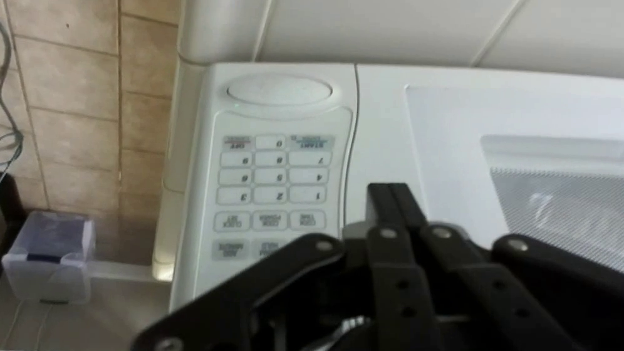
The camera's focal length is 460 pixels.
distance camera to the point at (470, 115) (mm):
287
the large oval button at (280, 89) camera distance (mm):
280
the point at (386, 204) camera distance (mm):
148
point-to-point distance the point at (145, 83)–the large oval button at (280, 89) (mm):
1364
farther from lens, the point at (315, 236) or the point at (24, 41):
point at (24, 41)
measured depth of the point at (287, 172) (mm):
247
